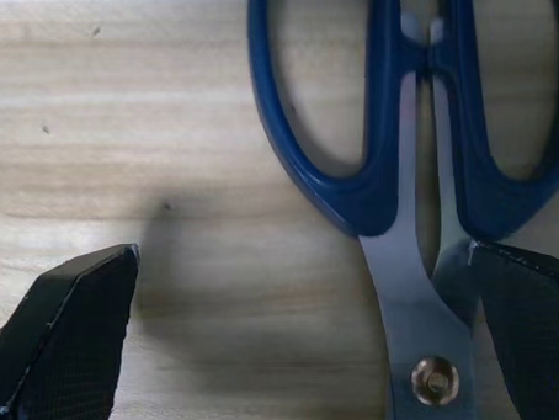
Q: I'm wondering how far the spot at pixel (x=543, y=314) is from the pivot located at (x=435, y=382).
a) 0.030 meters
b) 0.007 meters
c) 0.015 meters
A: a)
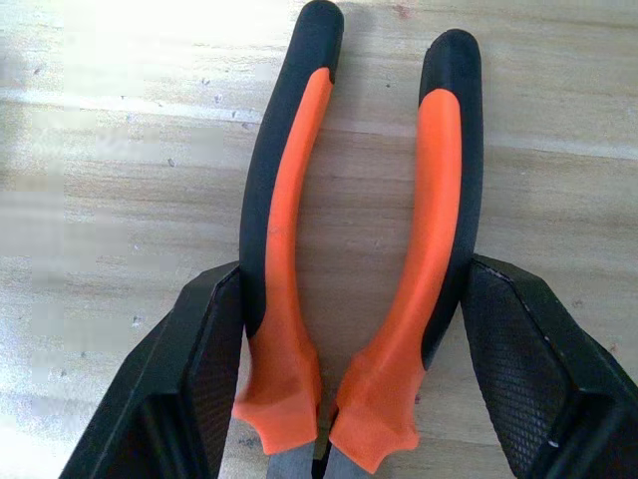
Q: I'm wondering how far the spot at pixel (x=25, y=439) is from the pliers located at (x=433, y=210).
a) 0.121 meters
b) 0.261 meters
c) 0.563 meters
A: a)
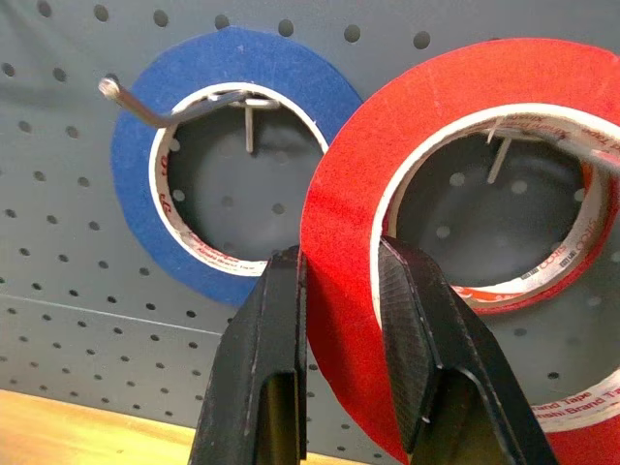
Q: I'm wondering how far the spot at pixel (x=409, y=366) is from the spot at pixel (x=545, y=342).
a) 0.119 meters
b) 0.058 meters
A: a)
